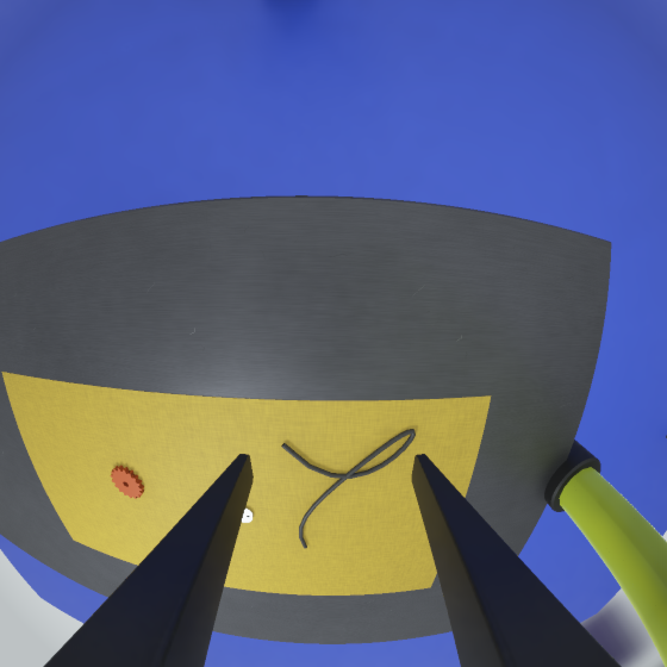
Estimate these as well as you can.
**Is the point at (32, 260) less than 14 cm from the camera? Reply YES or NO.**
NO.

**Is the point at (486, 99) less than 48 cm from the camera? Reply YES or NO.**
NO.

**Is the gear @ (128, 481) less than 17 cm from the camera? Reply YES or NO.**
NO.

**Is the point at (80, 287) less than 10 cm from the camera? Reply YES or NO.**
NO.

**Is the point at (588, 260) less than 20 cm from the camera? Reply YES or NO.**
NO.

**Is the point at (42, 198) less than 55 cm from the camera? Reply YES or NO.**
NO.

